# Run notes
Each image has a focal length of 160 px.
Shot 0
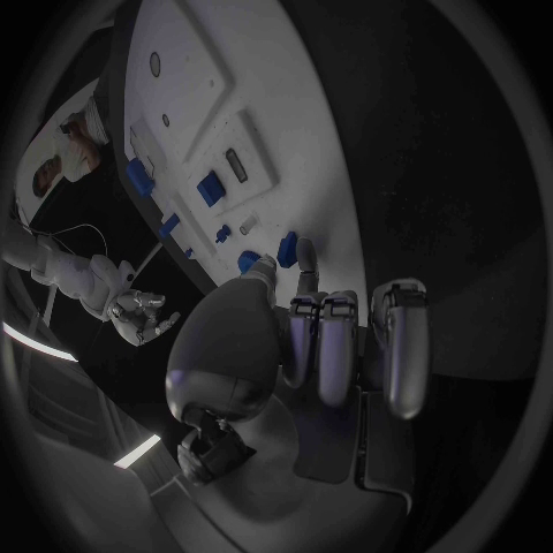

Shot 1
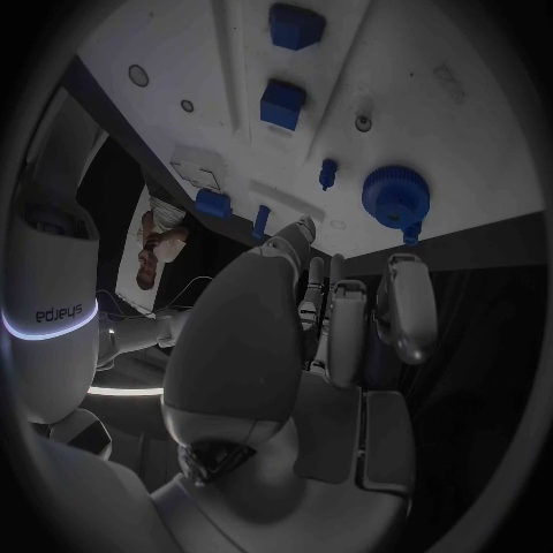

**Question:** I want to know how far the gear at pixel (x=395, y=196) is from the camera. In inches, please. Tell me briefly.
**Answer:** Roughly 3.9 inches from the viewpoint.

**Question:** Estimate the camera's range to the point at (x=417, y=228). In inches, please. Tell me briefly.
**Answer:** Looks like 4.6 inches.

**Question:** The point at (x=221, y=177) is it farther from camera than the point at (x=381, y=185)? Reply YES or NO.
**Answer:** YES.

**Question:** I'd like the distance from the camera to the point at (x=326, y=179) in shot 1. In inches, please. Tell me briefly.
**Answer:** I'd estimate 4.8 inches.

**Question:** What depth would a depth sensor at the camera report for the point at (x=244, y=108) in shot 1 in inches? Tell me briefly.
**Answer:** About 3.7 inches.

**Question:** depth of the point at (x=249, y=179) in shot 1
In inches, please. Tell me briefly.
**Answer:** The point at (x=249, y=179) in shot 1 sits about 7.4 inches away.

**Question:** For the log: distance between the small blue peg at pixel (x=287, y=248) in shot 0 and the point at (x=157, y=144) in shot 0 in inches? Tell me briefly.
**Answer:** Best guess: 8.5 inches.

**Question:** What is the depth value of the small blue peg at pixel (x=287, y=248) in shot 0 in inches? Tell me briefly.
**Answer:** I'd say 5.4 inches.

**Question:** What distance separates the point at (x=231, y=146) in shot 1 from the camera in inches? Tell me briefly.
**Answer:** Approximately 5.4 inches.

